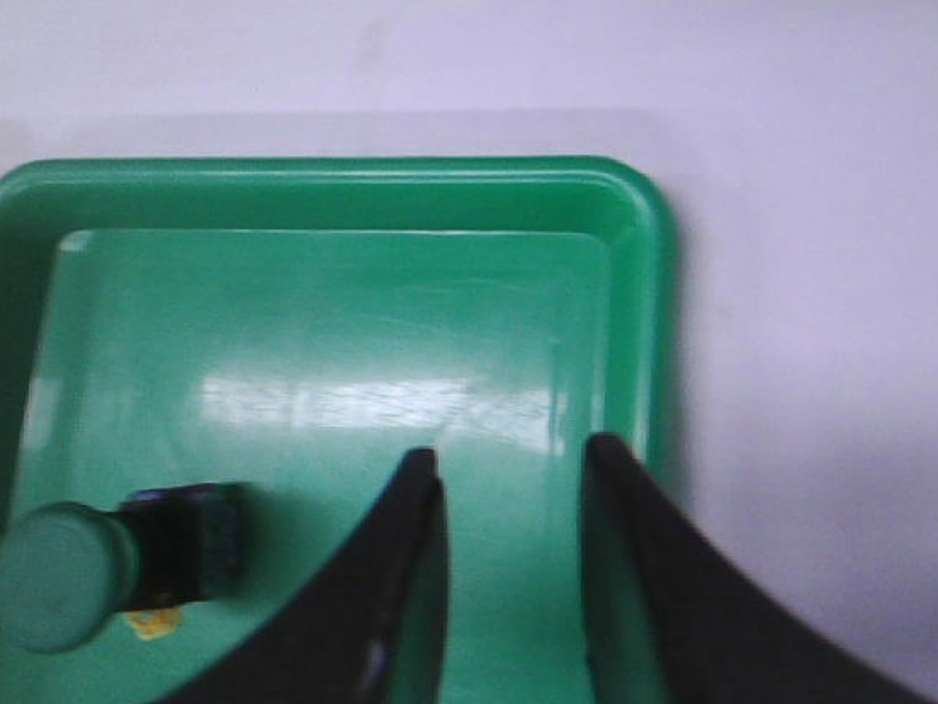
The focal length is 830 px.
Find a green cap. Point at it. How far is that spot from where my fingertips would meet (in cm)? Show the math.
Where the fingertips would meet: pixel (524, 506), depth ≈ 11.7 cm
Green cap: pixel (63, 567), depth ≈ 21.7 cm
Ahead = object depth − fingertip depth = 21.7 − 11.7 = 10.0 cm
Right of the fingertips ≈ -11.6 cm
Down from the fingertips ≈ 4.3 cm
Straight-line distance = √(ahead² + right² + down²) = √(10.0² + (-11.6)² + 4.3²) = 15.9 cm
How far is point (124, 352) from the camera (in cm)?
31.1
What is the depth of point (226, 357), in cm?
30.6
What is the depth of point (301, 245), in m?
0.309
